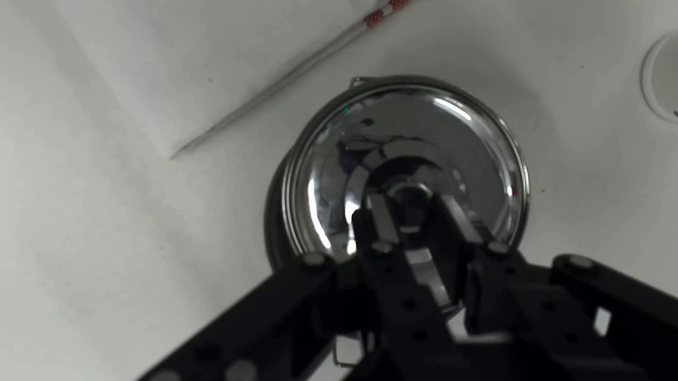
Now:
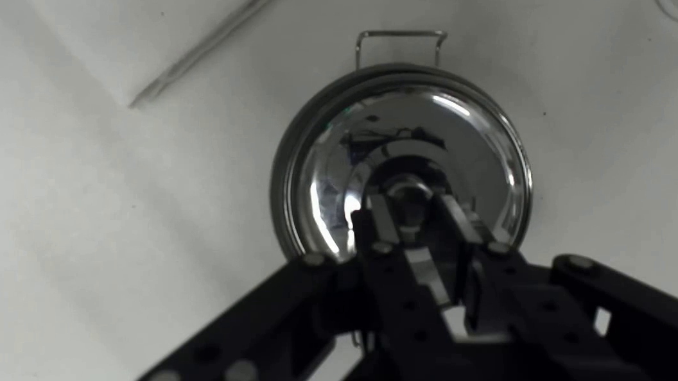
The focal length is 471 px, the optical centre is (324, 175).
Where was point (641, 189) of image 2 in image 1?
[627, 264]
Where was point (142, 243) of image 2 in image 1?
[168, 281]
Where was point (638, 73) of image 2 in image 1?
[628, 161]
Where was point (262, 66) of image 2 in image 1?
[293, 129]
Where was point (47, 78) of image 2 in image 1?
[98, 125]
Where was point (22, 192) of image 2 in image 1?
[62, 226]
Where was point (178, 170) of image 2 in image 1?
[208, 216]
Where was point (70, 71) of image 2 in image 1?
[119, 121]
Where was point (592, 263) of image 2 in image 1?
on the gripper
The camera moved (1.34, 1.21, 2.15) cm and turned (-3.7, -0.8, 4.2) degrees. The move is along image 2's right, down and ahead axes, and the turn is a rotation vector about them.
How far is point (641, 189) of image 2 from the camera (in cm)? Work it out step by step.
Match in image 1: (627, 264)
Lens distortion: small
Without the rotation = (627, 264) rotated by (3.7, 0.8, -4.2) degrees = (638, 211)
Shift in y = 211 − 189 = 22 px
Pixels from centre = 211 − 175 = 36 px
Depth = (focal length × move down − pixels from centre × move ahead) / shift = (471 × 1.21 − 36 × 2.15) / 22 = (569.91 − 77.4) / 22 = 492.51 / 22 = 22.4 cm
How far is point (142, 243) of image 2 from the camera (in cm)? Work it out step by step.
Match in image 1: (168, 281)
Lens distortion: small
Without the rotation = (168, 281) rotated by (3.7, 0.8, -4.2) degrees = (184, 260)
Shift in x = 184 − 142 = 42 px
Pixels from centre = 184 − 324 = -140 px
Depth = (focal length × move right − pixels from centre × move ahead) / shift = (471 × 1.34 − (-140) × 2.15) / 42 = (631.14 − (-301)) / 42 = 932.14 / 42 = 22.2 cm
